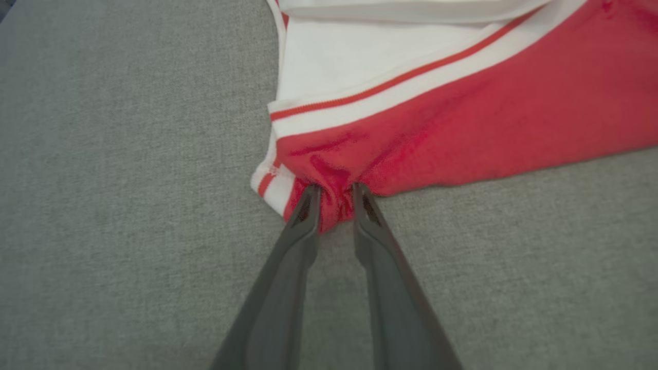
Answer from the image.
<question>Hey, which is nearer the camera, the spot at column 178, row 107 or the spot at column 382, row 168? Tell me briefly.</question>
<answer>The spot at column 382, row 168, I think.</answer>
<question>Looking at this photo, what's the depth of the spot at column 70, row 202? Measure in millimetres. Answer in a sentence.</question>
<answer>It's about 122mm away.</answer>
<question>Could you estimate how far the spot at column 558, row 14 is from the camera? Measure in millimetres. Answer in a sentence.</question>
<answer>I'd say 110mm.</answer>
